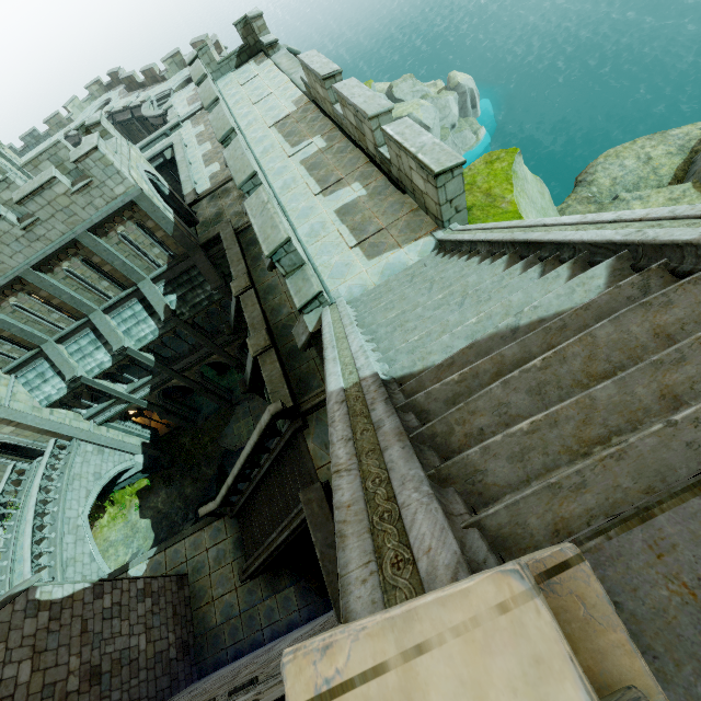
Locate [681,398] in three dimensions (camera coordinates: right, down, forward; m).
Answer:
(1.65, 0.24, 1.75)

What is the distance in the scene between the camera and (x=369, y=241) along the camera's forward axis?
8.02 meters

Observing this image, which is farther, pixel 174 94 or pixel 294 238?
pixel 174 94

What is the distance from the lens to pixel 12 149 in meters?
42.7

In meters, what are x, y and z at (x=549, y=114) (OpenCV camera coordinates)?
(26.23, -31.15, 46.25)

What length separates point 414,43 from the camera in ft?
217

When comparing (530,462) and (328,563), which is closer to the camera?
(530,462)

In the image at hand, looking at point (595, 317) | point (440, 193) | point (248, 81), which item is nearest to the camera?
point (595, 317)

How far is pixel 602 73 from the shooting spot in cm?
4497

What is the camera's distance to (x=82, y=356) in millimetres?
19703

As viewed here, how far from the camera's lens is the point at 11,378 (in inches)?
765

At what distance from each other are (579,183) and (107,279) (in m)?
21.3

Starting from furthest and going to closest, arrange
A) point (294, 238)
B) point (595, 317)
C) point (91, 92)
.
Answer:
point (91, 92)
point (294, 238)
point (595, 317)

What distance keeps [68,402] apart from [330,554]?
21713 millimetres

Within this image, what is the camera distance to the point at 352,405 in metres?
2.98

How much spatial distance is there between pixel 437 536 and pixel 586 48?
72.0m

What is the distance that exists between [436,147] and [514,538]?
6.98 meters

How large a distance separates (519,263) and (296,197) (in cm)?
758

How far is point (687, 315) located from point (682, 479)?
127cm

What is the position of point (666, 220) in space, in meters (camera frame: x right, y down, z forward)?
(2.54, -1.05, 2.82)

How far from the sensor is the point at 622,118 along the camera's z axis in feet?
139

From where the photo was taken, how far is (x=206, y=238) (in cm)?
1830

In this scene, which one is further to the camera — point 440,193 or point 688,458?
point 440,193
